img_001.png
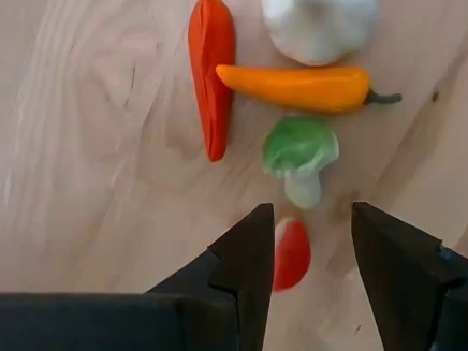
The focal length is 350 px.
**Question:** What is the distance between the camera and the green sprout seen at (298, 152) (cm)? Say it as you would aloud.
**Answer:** twelve centimetres

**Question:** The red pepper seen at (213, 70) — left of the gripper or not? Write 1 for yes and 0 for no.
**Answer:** 1

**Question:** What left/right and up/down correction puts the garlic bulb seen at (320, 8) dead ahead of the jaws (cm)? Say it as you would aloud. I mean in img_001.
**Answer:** zero centimetres to the right, six centimetres up

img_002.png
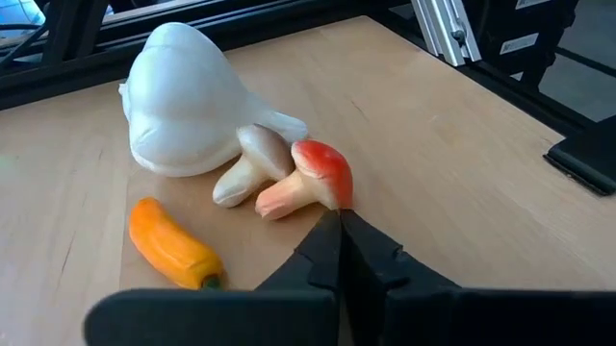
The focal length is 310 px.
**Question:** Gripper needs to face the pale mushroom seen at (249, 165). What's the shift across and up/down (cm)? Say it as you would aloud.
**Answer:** three centimetres to the left, two centimetres up

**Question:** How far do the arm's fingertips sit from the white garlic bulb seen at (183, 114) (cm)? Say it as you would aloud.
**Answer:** seven centimetres

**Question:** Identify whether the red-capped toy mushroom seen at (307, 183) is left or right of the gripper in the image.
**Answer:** left

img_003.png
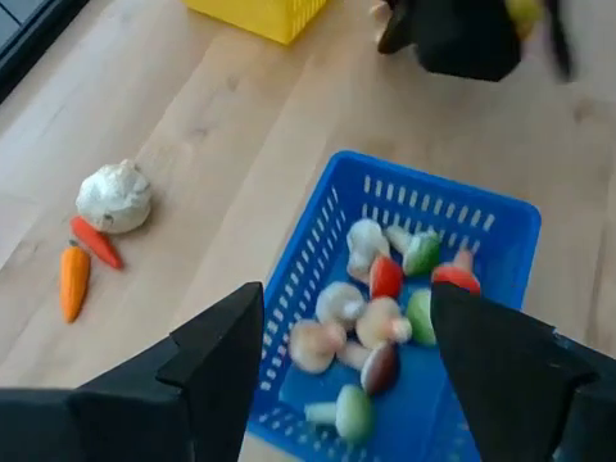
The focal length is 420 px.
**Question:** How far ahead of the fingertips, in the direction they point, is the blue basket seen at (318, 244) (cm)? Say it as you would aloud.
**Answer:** thirteen centimetres

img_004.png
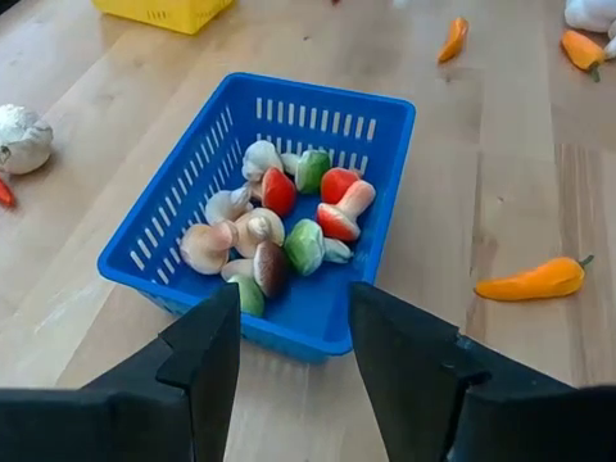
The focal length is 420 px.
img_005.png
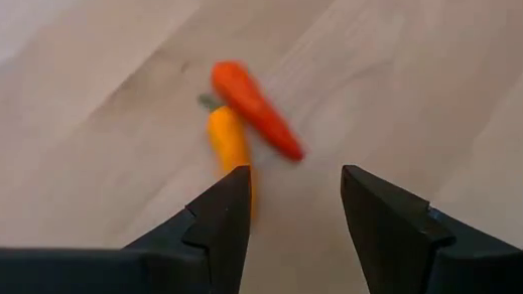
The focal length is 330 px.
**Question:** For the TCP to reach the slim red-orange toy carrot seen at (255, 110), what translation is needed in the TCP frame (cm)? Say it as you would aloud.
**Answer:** one centimetre to the left, two centimetres up, three centimetres forward

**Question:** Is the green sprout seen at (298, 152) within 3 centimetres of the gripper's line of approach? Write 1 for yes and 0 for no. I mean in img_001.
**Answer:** 1

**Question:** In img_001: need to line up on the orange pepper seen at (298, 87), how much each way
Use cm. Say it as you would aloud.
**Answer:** zero centimetres to the left, four centimetres up

